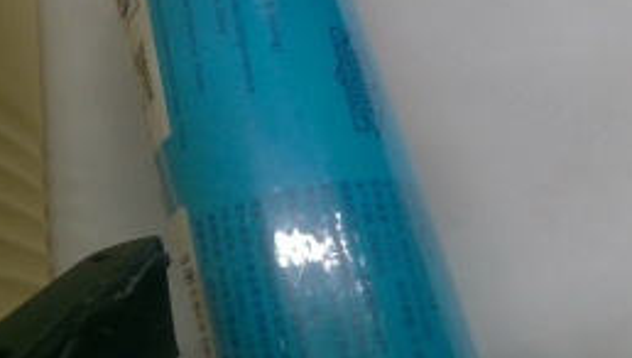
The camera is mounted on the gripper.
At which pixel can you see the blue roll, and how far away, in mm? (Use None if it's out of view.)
[309, 234], 97 mm
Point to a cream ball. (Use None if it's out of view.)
None
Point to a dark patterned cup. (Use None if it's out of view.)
None
